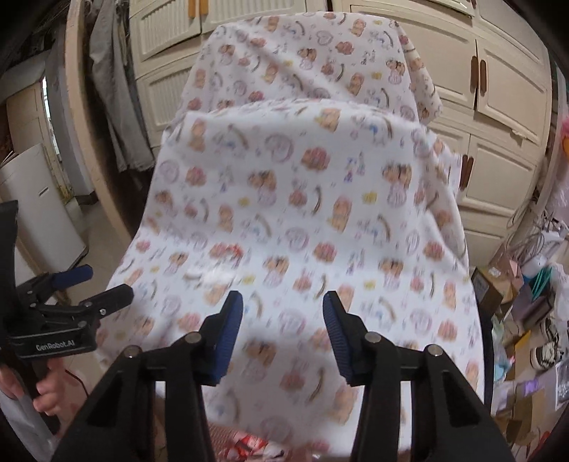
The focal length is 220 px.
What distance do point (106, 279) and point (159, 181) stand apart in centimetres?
99.8

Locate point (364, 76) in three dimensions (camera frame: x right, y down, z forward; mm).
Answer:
(148, -296, 291)

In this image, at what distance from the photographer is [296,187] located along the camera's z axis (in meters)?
0.266

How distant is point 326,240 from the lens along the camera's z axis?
29.5 centimetres

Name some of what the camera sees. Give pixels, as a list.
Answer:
- white appliance (39, 202)
- red wrapper (249, 444)

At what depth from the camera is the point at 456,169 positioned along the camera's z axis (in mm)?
250

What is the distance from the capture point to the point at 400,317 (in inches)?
9.13

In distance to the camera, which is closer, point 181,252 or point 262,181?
point 262,181

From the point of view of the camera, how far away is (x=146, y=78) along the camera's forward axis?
0.408 m

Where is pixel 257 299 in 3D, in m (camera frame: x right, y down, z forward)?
(-0.032, 0.076, 0.272)

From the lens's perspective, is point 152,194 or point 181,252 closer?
point 152,194

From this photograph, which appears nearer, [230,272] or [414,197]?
[414,197]

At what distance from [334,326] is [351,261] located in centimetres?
21.8

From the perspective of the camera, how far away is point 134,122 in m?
0.457

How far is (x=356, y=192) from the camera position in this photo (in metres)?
0.248

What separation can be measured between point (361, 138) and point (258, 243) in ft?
0.676

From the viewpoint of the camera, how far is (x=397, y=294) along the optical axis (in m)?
0.258

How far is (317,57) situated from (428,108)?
24.1cm
